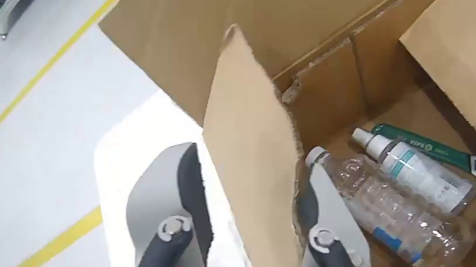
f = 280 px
Sanity check: how long is the white spray bottle @ (415, 170) really? -> approx. 13.4 cm
the white spray bottle @ (415, 170) how wide -> approx. 3.9 cm
Depth reading at the green-handled wrench @ (441, 151)? -> approx. 29.7 cm
